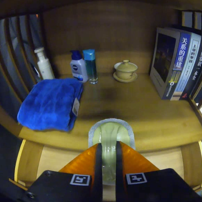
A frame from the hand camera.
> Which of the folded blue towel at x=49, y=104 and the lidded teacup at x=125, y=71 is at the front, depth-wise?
The folded blue towel.
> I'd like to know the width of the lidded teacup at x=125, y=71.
7.5 centimetres.
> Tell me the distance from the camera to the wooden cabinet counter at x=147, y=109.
31.9 centimetres.
